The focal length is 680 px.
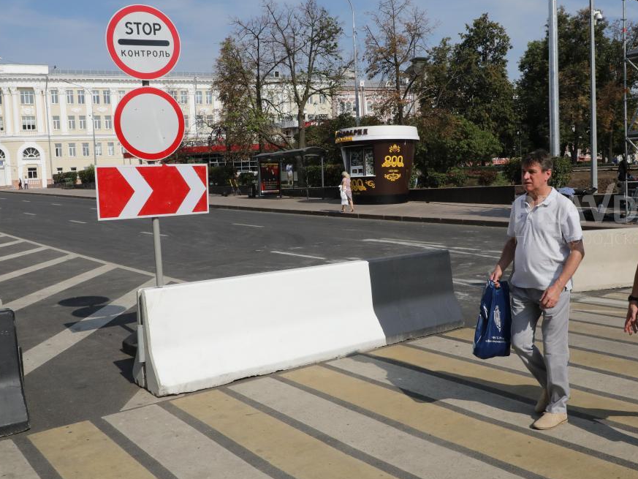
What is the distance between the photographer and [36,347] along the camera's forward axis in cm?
669

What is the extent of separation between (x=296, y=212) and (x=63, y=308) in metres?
19.7

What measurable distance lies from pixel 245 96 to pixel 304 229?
22.7 metres

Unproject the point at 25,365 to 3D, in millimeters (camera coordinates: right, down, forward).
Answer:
(-2582, 1108, 6024)

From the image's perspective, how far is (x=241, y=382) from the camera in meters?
5.29

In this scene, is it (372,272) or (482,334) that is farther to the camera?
(372,272)

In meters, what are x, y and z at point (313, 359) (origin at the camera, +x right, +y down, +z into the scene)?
(-0.05, 1.01, 5.73)

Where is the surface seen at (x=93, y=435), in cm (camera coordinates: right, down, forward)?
(-143, 124, 432)

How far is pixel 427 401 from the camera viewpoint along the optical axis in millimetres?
4714

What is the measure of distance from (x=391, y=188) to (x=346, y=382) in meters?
23.5

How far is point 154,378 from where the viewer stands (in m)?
5.01

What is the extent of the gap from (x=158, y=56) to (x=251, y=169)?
60314mm

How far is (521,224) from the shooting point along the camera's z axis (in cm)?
423

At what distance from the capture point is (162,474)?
371cm

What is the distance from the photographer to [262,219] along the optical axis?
24.1 meters

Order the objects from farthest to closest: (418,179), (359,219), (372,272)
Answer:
(418,179)
(359,219)
(372,272)

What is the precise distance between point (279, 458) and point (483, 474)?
113 cm

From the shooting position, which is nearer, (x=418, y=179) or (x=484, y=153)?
(x=418, y=179)

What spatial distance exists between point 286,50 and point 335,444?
3789 centimetres

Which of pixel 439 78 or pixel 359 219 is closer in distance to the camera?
pixel 359 219

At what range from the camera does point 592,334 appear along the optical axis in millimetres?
6401

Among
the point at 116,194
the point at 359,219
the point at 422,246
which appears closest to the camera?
the point at 116,194

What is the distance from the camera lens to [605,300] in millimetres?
8219
